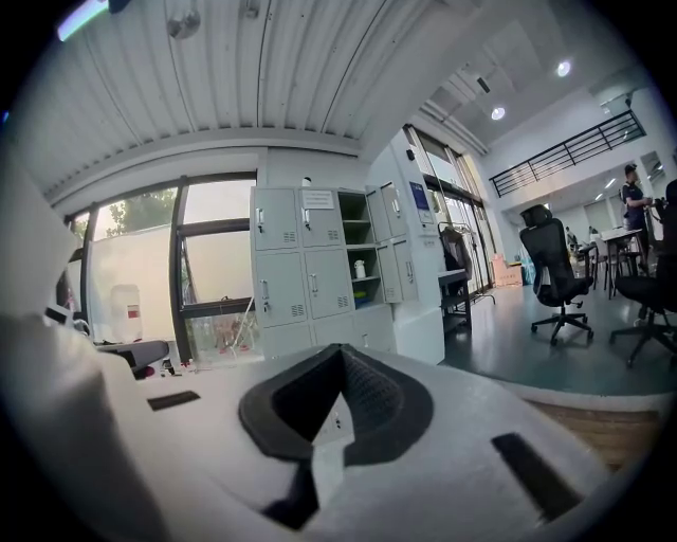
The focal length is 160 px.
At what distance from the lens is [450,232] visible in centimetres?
219.7

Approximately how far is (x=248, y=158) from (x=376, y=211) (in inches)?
59.22

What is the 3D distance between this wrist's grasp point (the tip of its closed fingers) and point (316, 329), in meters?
0.892

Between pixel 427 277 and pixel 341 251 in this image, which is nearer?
pixel 341 251

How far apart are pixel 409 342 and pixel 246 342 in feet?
4.923

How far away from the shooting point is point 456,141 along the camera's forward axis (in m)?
3.377

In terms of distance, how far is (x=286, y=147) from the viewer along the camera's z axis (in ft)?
4.921

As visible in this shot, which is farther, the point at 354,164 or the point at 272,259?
the point at 354,164

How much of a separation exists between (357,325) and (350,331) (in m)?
0.060

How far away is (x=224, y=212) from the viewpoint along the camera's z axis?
1.495 m

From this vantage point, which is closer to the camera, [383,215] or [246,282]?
[383,215]

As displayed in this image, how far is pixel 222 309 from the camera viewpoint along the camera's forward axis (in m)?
1.295

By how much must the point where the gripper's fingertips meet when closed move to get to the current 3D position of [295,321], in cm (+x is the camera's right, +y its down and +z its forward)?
(-25.3, 26.3, 78.3)

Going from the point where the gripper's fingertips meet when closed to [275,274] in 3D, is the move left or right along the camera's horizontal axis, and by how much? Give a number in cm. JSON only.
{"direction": "left", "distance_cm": 36.8}

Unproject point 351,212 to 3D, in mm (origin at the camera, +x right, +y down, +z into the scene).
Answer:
(103, -488, 1371)

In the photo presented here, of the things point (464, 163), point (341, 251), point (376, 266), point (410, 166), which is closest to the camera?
point (341, 251)

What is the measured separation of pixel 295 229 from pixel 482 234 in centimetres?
479.4

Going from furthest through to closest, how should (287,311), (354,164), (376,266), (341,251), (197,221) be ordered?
(354,164) > (197,221) > (376,266) > (341,251) > (287,311)

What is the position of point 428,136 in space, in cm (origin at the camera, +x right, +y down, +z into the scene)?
(244.4, -361.2, 331.9)

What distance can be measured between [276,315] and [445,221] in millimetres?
3314

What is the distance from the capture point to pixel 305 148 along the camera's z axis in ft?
5.219

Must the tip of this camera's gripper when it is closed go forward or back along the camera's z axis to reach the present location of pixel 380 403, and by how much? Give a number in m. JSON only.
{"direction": "back", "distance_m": 0.044}

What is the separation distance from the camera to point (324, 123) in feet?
4.745

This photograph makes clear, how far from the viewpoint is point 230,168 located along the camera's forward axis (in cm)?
147.6

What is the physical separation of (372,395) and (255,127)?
2204 mm

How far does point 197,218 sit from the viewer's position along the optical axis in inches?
53.98

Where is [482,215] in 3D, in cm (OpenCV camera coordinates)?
(417.8, -151.8, 363.2)
